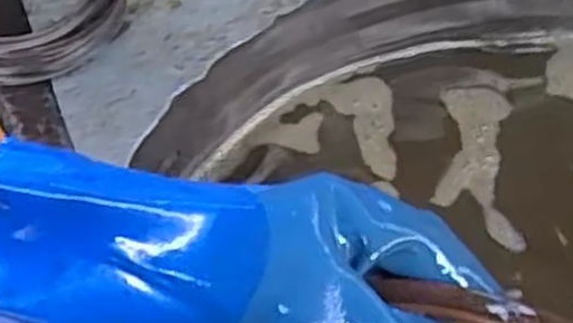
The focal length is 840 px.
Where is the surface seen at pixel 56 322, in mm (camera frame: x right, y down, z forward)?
(-91, 64, 326)

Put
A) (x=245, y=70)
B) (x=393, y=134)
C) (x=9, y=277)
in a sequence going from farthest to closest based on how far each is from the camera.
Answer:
(x=393, y=134)
(x=245, y=70)
(x=9, y=277)

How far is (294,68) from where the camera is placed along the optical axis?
1.821ft

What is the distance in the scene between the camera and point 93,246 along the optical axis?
0.312 metres

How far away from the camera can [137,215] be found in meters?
0.313

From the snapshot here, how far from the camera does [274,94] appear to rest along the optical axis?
1.844ft

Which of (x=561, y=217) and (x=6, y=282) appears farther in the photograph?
(x=561, y=217)

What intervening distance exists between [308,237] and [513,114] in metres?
0.290

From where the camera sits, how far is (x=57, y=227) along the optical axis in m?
0.308

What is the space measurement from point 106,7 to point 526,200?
521mm

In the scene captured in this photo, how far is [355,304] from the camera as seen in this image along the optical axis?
32.4 centimetres

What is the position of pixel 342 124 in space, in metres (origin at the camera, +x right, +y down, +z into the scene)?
(0.035, -0.025, 0.562)

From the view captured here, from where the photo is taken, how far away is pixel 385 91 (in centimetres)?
59.0

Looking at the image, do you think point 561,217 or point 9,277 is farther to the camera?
point 561,217

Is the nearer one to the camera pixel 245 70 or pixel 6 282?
pixel 6 282

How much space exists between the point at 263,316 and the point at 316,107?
26.9 centimetres

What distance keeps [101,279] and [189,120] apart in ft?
0.635

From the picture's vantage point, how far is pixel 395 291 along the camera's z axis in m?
0.336

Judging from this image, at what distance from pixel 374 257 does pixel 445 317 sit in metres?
0.033

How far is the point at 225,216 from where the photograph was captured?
324 mm

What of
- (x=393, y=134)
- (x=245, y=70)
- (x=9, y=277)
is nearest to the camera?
(x=9, y=277)

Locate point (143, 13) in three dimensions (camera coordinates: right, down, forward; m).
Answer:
(-0.169, -0.175, 0.972)

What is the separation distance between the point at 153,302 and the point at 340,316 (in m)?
0.070
